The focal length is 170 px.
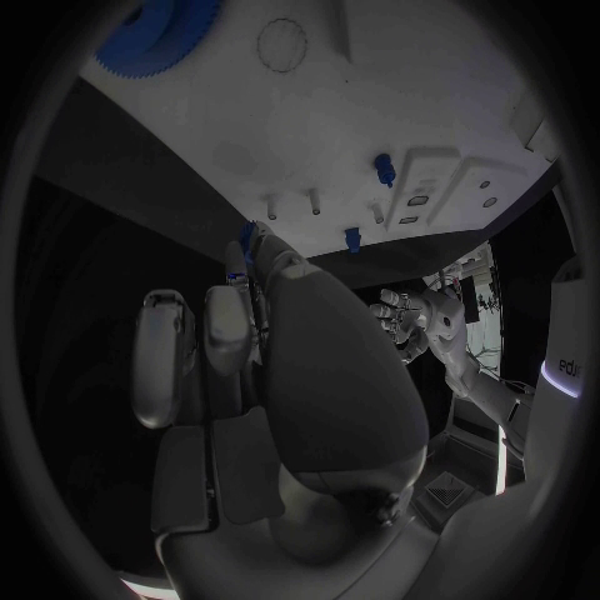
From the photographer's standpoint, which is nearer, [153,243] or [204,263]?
[153,243]

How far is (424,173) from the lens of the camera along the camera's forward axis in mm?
105

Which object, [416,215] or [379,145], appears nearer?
[379,145]

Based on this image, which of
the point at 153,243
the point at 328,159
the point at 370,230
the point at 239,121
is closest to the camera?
the point at 239,121

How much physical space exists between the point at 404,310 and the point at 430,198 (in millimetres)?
180

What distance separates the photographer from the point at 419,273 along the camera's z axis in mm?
473

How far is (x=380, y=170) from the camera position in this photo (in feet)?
0.351

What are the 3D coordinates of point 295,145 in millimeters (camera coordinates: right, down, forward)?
(0, -84, 98)

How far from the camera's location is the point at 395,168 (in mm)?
114

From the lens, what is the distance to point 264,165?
4.36 inches

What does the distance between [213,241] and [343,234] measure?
177mm

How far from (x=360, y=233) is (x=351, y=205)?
6.3 cm

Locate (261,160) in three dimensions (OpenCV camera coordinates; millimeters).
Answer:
(-24, -81, 106)

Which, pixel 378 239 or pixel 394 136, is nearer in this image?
pixel 394 136

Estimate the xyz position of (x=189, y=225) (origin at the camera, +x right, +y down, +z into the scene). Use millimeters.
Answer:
(-119, -67, 163)

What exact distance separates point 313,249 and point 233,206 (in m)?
0.143

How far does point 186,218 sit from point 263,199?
8.6 centimetres

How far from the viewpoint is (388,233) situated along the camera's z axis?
0.221 m

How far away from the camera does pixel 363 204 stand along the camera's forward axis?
0.164m

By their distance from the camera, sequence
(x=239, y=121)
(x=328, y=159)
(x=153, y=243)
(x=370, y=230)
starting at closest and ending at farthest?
(x=239, y=121) → (x=328, y=159) → (x=153, y=243) → (x=370, y=230)

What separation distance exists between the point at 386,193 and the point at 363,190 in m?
0.027

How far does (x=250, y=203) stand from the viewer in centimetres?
14.8

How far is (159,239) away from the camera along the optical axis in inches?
6.48
